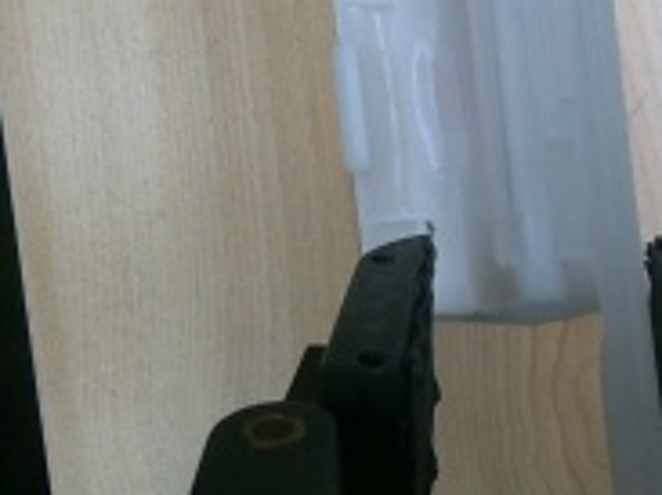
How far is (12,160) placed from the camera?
20.1cm

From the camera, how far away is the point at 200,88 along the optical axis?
0.618 ft

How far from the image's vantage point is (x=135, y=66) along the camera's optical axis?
19.2 centimetres

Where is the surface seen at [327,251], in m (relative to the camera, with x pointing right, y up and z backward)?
(0.000, -0.001, -0.180)

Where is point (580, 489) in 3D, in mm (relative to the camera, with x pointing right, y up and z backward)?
(55, -53, -165)

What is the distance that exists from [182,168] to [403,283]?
108mm

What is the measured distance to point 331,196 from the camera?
18.0 cm

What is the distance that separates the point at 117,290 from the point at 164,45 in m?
0.058

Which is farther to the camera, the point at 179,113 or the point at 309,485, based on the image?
the point at 179,113

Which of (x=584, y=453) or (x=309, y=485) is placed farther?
(x=584, y=453)

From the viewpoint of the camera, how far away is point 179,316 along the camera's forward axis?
0.623ft

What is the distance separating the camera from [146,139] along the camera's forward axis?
7.55 inches

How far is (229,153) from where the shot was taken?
7.34 inches

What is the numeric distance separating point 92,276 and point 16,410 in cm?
7.2

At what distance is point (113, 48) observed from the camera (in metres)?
0.194

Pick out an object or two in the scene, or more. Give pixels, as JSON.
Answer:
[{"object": "white latch", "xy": [472, 92]}]

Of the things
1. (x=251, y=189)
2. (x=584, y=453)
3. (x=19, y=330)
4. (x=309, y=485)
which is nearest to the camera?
(x=309, y=485)
